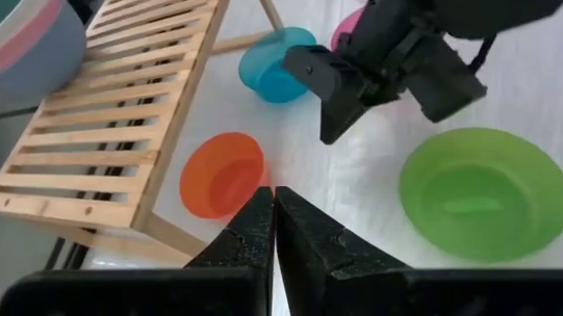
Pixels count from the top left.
Question: How far to the side of the end effector does the green bowl seen at column 486, row 198 lie? Measure in m. A rough figure will do.
Answer: Should be 0.21 m to the right.

Question: Before grasping the pink bowl seen at column 10, row 52, should you move the gripper right? Answer yes or no.
Answer: No.

Question: Along the gripper's pointing direction, how far is the fingertip plane from the pink bowl seen at column 10, row 52? Measure in m. A rough figure will do.
Answer: 0.28 m in the pointing direction.

Question: Which vertical way does the arm shift, in its camera's picture, to aim straight at the pink bowl seen at column 10, row 52?
Answer: Go up.

